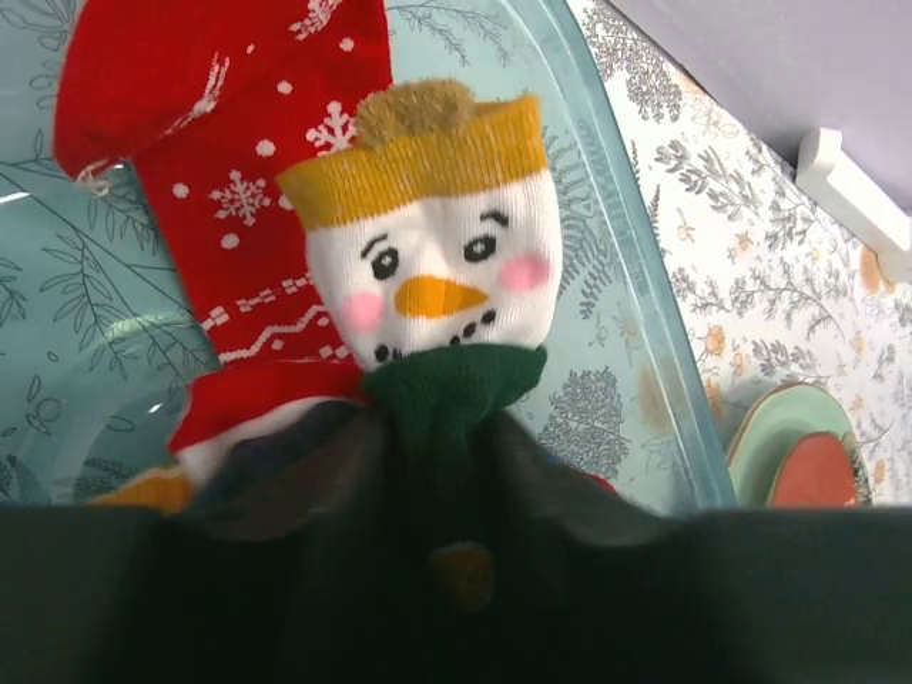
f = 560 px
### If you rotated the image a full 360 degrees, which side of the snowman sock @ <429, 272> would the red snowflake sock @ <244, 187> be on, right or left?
left

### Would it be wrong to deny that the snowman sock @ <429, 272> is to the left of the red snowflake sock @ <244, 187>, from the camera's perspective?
no

